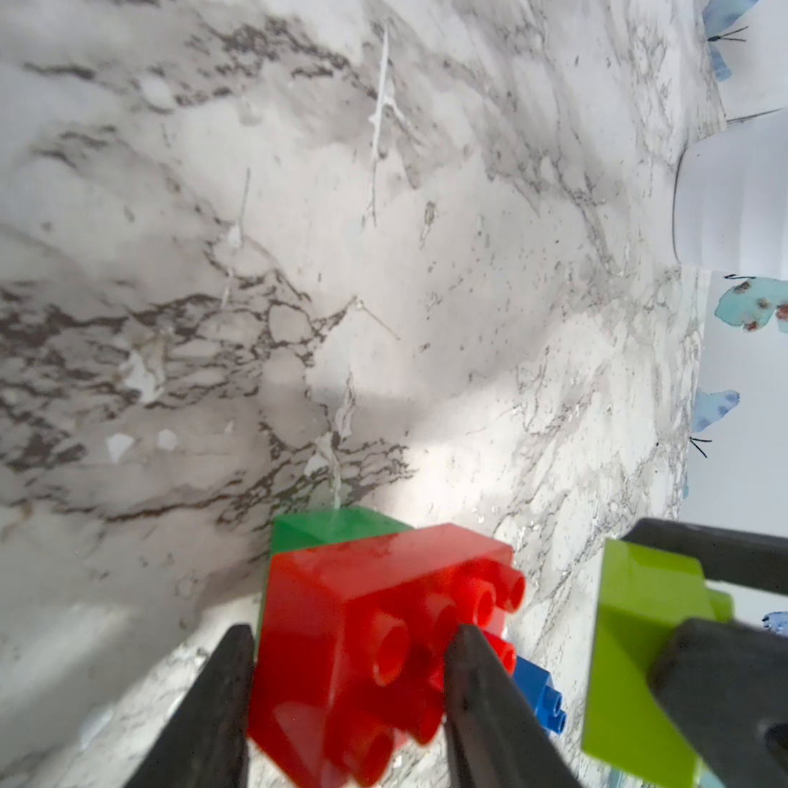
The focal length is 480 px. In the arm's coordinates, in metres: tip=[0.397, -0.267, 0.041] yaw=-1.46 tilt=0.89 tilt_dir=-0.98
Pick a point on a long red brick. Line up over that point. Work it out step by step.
Long red brick: at (365, 601)
Spot straight below the gripper: (343, 643)
Error right in the image: about -0.011 m, ignoring height (the point only appears right of the landing spot because of the viewpoint)
Error up in the image: about 0.018 m
Image right, in the arm's axes = (cos(yaw), sin(yaw)) = (cos(-1.46), sin(-1.46)) = (0.111, -0.994)
Image up, in the arm's axes = (-sin(yaw), cos(yaw)) = (0.994, 0.111)
Move = error right * image right + error up * image up = -0.011 * (0.111, -0.994) + 0.018 * (0.994, 0.111) = (0.017, 0.013) m
New position = tip + move = (0.397, -0.267) + (0.017, 0.013) = (0.414, -0.254) m
Length of the move = sqrt(0.017^2 + 0.013^2) = 0.021 m
Lined up to begin with (within 0.02 m)? 0.021 >= 0.02, so no
